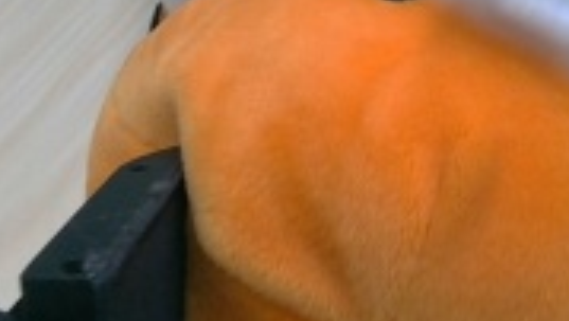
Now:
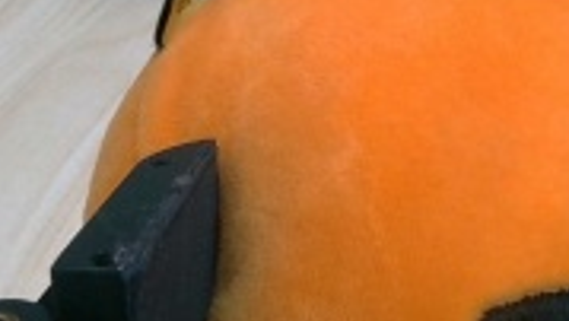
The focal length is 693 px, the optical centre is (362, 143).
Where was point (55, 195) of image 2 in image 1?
hidden
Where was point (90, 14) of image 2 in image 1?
hidden
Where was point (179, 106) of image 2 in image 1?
moved
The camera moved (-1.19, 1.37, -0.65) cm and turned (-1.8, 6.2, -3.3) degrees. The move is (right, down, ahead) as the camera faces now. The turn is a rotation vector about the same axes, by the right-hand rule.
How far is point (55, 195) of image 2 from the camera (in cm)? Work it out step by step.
Match in image 1: hidden, so can't triangulate
Depth by eye ≈ 19.4 cm
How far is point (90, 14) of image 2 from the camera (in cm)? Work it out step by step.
Match in image 1: hidden, so can't triangulate
Depth by eye ≈ 24.5 cm
